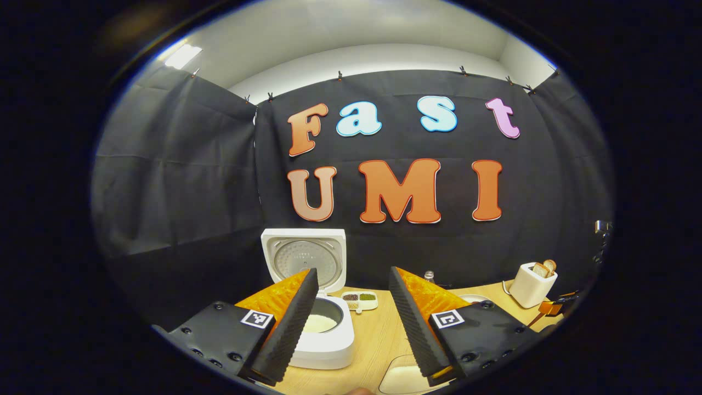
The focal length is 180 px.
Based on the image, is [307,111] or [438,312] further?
[307,111]

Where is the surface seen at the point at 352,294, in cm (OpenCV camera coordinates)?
(0.8, 48.7, 69.1)

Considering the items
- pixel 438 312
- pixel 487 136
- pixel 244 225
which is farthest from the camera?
pixel 244 225

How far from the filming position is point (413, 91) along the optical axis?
2.249 ft

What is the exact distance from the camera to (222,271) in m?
0.64

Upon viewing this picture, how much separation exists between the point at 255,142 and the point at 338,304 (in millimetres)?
1196

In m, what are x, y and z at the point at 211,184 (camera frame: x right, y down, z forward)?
(-0.696, -0.087, 0.672)

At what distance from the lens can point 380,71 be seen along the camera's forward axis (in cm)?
74.7

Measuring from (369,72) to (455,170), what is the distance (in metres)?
0.86

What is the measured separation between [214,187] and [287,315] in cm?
90.8

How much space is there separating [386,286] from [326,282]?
422 millimetres

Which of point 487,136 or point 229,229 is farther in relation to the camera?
point 229,229

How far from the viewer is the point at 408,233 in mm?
712

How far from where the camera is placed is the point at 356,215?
0.81 m

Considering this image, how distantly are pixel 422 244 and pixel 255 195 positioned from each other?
3.235 ft

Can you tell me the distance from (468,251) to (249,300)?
0.79 meters

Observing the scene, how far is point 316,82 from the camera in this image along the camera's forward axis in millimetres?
935

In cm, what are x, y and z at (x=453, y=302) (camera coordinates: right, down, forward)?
(6.3, 7.1, 7.6)

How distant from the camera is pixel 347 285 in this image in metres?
0.83

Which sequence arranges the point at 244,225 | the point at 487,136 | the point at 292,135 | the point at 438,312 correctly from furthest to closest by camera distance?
the point at 292,135
the point at 244,225
the point at 487,136
the point at 438,312

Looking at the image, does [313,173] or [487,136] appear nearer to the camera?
[487,136]

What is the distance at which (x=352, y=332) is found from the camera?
30.0 cm

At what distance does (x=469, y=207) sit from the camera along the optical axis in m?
0.61
